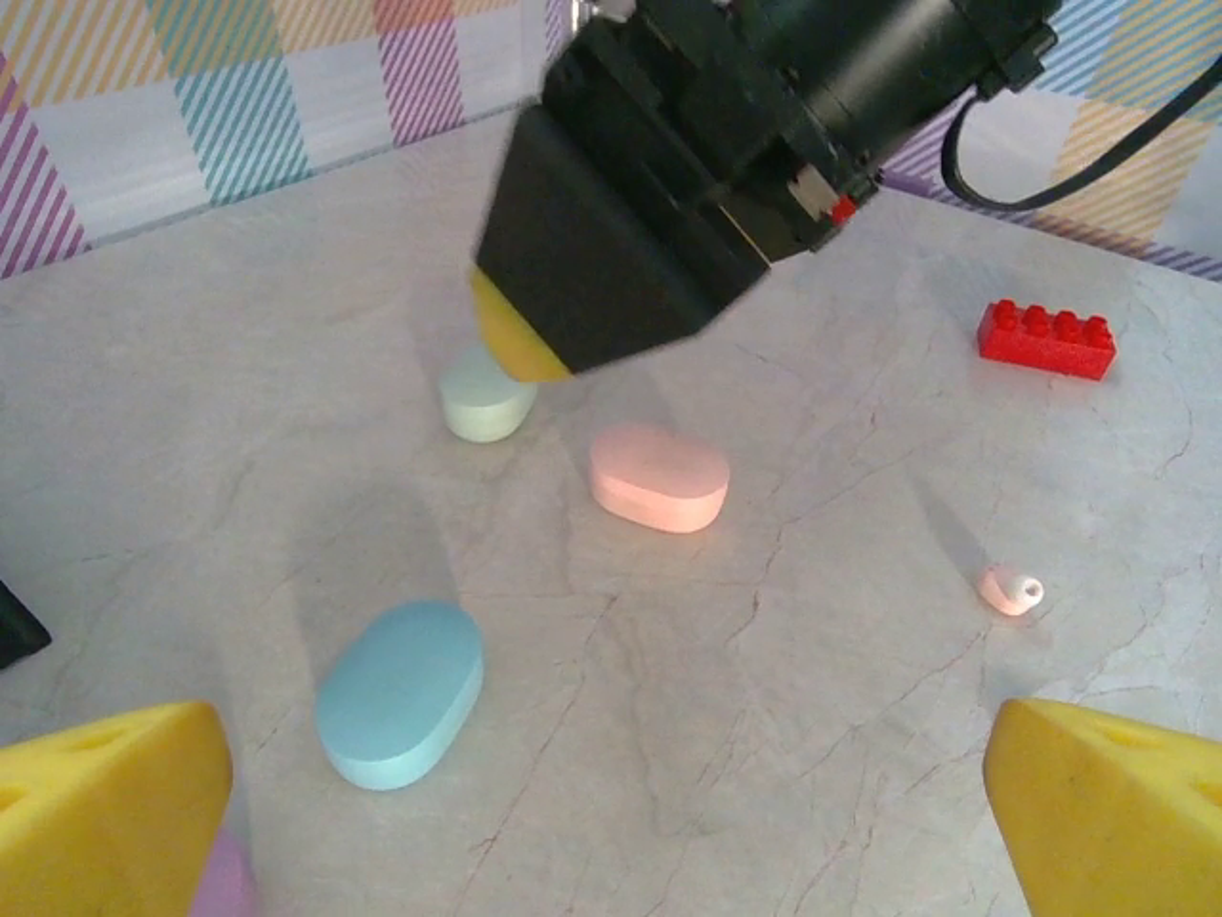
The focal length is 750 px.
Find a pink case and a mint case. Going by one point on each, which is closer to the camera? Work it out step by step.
Pink case: pixel (659, 476), depth ≈ 30.3 cm
Mint case: pixel (487, 402), depth ≈ 33.3 cm
Comparison: 30.3 < 33.3
Closer to the camera: pink case
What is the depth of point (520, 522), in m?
0.312
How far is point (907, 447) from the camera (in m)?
0.359
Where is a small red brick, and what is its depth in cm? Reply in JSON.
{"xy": [1049, 339], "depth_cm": 40.6}
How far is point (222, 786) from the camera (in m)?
0.093
